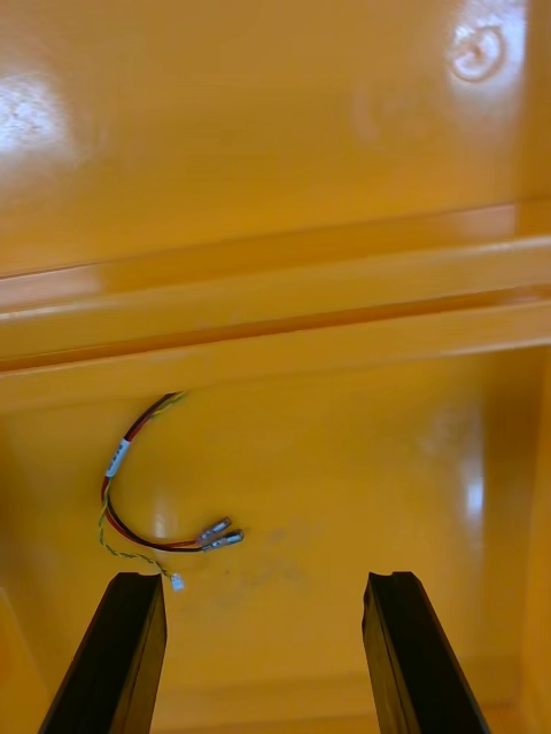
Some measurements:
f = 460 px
How far does the camera sit from the spot at (83, 289) in millimetres?

149 millimetres.

Depth of the spot at (347, 561) from the viewer in millimetres?

250 millimetres.

Judging by depth only, is the spot at (40, 404) nearer to the viewer than the spot at (132, 204)?

Yes.

Please tell me whether the spot at (83, 380) or the spot at (525, 57) is farther from the camera.

The spot at (525, 57).

How far is the spot at (44, 229) from where the picture was taken in millimetres?

189 millimetres.

how far between the spot at (40, 404) and the spot at (83, 380)
Answer in millimetres.

17 millimetres.

